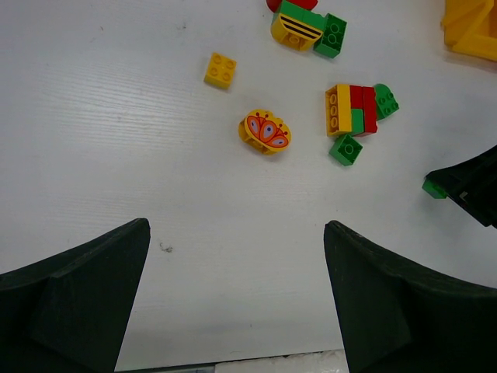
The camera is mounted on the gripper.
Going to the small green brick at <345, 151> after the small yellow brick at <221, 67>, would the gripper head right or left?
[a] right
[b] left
a

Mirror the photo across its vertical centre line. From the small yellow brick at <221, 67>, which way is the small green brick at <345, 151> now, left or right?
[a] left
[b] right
a

